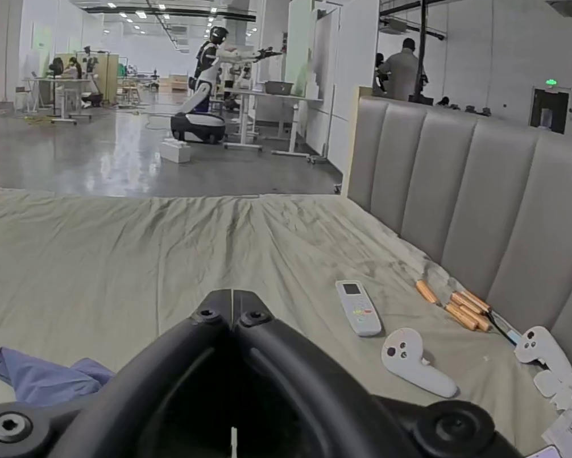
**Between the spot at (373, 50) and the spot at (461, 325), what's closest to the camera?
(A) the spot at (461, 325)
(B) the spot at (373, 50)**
A

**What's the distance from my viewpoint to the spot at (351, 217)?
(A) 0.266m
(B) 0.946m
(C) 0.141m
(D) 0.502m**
B

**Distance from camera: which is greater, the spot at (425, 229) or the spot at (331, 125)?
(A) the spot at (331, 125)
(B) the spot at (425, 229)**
A

